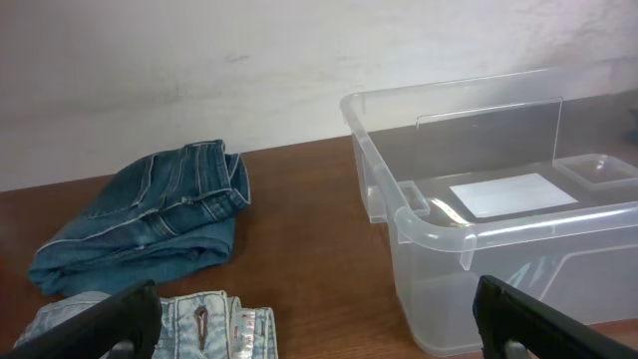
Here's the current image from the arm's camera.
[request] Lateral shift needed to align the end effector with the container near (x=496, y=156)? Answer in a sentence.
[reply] The left/right gap between the gripper fingers and the container near (x=496, y=156) measures 24.4 centimeters right.
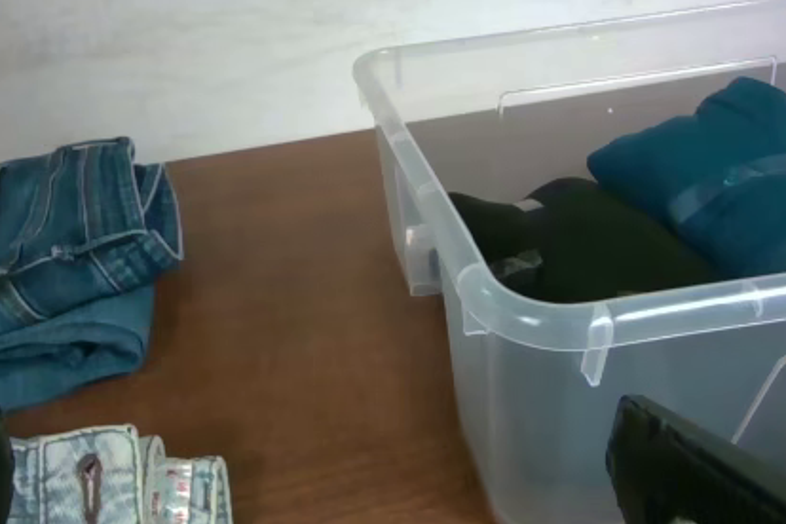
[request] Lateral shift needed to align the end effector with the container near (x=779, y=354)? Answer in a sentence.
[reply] The left/right gap between the gripper fingers and the container near (x=779, y=354) measures 14.4 centimeters right.
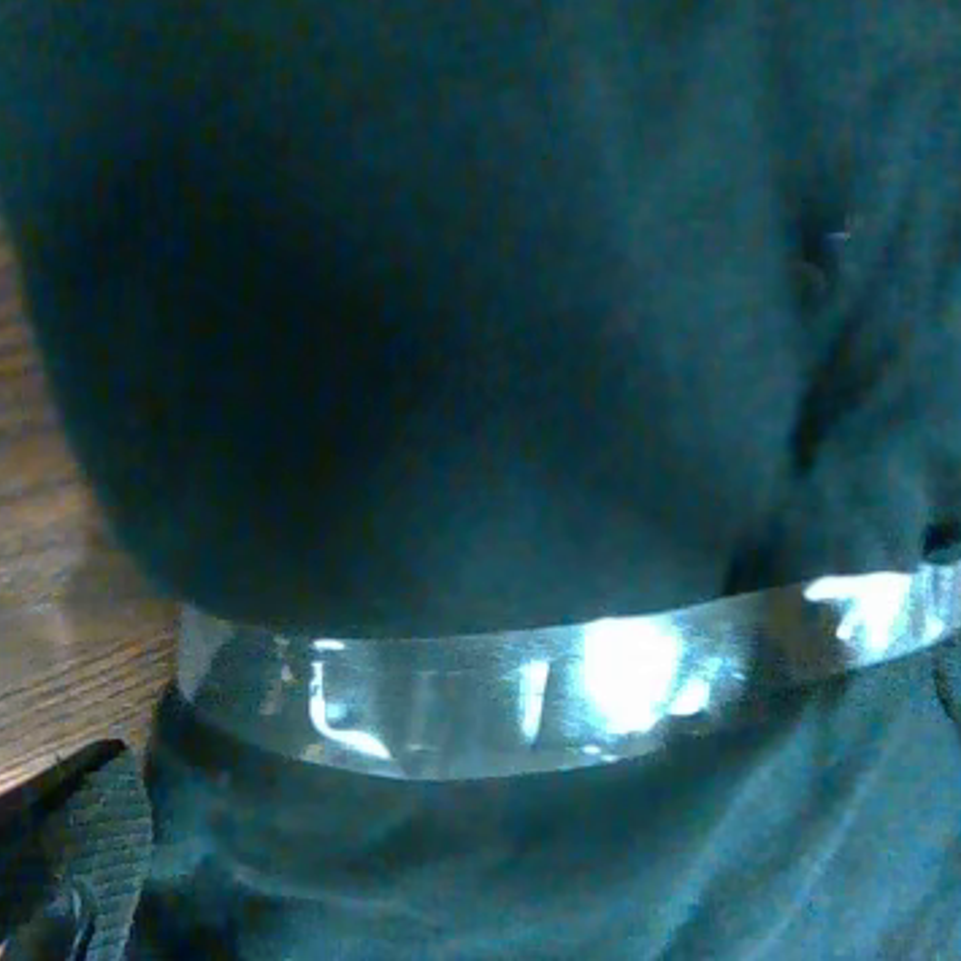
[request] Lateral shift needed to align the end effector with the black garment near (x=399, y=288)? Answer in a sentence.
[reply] The left/right gap between the gripper fingers and the black garment near (x=399, y=288) measures 1.6 centimeters left.
